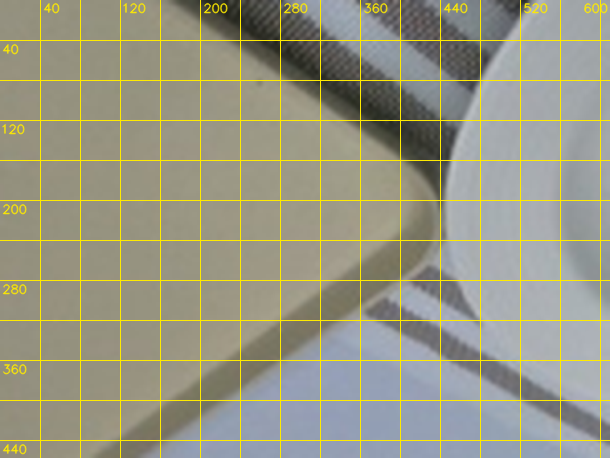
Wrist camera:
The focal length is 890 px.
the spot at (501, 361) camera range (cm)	32.3
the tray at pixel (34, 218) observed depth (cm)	27.9
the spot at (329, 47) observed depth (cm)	23.0
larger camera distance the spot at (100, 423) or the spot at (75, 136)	spot at (100, 423)
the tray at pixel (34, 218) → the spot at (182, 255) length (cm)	4.5
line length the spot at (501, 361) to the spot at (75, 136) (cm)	16.9
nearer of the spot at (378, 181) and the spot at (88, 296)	spot at (378, 181)
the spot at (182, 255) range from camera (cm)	28.6
